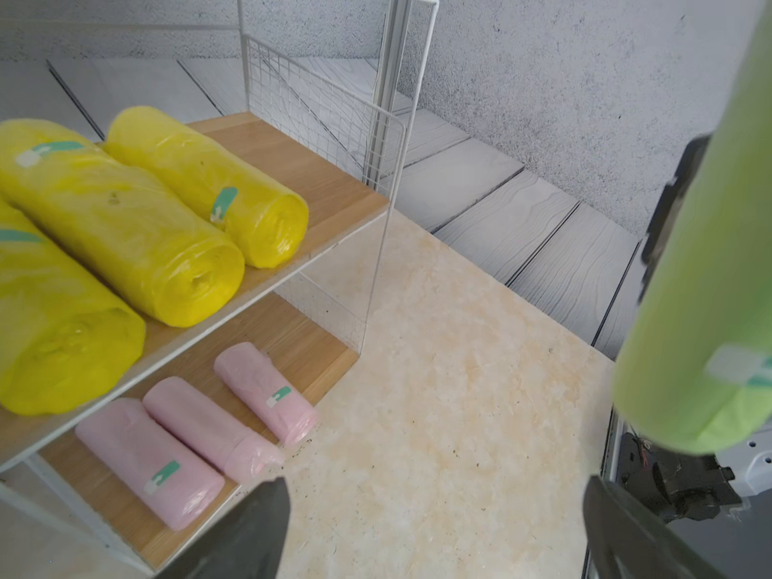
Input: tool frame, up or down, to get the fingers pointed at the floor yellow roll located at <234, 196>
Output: Up.
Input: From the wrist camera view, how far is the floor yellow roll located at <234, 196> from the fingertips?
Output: Roughly 0.193 m.
